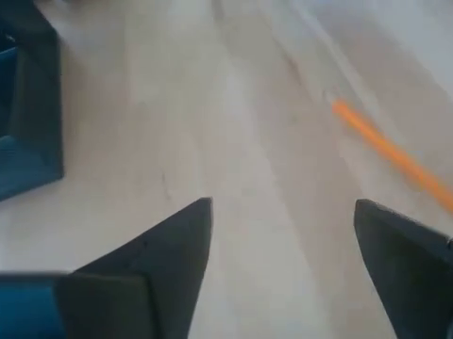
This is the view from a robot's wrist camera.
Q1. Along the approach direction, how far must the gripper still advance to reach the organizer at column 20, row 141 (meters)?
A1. 0.091 meters

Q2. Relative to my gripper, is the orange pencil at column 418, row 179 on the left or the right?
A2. right

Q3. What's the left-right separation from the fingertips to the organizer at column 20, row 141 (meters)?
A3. 0.161 meters to the left

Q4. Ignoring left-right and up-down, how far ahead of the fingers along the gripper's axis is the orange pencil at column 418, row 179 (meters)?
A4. 0.086 meters

